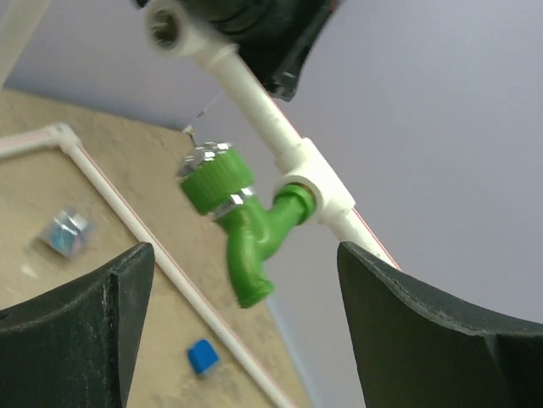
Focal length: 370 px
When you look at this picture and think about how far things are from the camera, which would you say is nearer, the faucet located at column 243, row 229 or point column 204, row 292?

The faucet located at column 243, row 229

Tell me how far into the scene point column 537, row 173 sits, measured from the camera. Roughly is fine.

Approx. 554 millimetres

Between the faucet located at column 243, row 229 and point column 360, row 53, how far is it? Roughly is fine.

Approx. 626 millimetres

